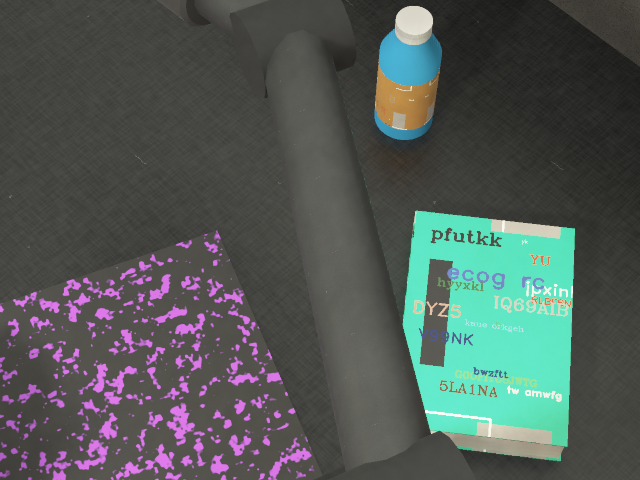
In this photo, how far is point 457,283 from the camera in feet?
3.518

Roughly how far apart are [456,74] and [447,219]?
0.578 feet

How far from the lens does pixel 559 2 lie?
1.252 m

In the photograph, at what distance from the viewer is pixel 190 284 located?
1.102 m

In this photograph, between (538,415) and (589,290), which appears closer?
(538,415)

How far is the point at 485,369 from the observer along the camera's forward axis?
1.035 m

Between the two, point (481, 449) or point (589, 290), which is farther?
point (589, 290)

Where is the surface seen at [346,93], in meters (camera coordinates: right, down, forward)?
(0.024, -0.131, 1.204)

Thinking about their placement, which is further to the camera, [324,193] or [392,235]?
[392,235]

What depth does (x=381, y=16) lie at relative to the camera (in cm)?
125.0

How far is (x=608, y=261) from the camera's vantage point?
44.10 inches

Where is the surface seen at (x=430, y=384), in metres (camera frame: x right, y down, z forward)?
(0.084, 0.110, 1.028)

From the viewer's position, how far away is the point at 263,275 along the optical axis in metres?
1.109

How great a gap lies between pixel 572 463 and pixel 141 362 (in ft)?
1.130

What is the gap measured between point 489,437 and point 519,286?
0.132 m

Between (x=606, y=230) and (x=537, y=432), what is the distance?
213mm

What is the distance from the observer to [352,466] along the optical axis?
0.655 meters

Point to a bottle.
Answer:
(408, 76)
